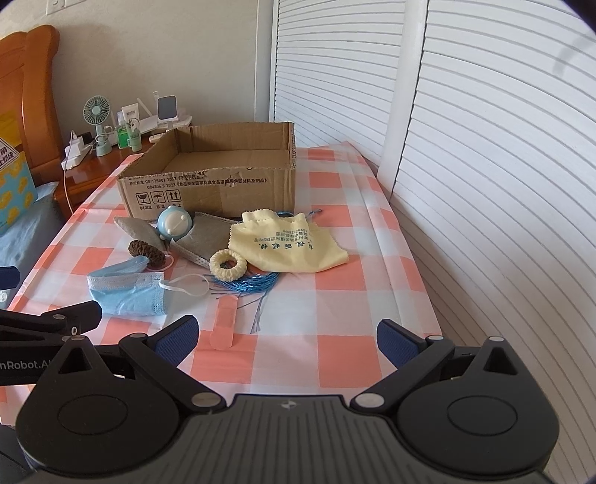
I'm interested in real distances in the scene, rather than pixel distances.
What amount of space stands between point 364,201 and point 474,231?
18.0 cm

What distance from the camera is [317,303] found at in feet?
0.91

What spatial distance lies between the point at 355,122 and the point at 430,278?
1.280 ft

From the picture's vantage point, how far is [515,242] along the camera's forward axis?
0.894ft

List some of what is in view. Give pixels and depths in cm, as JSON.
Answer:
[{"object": "blue face mask", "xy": [127, 290], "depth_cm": 23.7}, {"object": "pink plaster strip", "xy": [224, 324], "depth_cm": 25.2}, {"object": "brown scrunchie", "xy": [147, 252], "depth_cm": 27.2}, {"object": "open cardboard box", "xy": [212, 186], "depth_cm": 33.6}, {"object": "cream scrunchie", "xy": [228, 264], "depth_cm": 31.4}, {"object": "blue-white ball toy", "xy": [174, 220], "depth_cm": 31.5}]

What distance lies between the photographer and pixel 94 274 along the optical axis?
0.22m

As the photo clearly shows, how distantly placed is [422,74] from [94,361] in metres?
0.49

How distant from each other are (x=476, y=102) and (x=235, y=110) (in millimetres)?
981

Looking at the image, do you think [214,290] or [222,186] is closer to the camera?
[214,290]

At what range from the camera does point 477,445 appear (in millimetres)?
38

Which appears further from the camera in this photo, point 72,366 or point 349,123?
point 349,123

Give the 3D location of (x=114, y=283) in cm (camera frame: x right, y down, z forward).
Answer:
(-17.1, 2.8, 23.0)

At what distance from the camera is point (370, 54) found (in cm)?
45.3

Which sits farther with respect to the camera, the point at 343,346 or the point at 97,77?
the point at 97,77

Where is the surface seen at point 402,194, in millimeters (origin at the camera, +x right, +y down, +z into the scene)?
(202, -108, 464)

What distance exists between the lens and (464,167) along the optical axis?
324 millimetres

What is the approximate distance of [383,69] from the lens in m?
0.44

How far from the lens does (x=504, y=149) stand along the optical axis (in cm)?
25.2
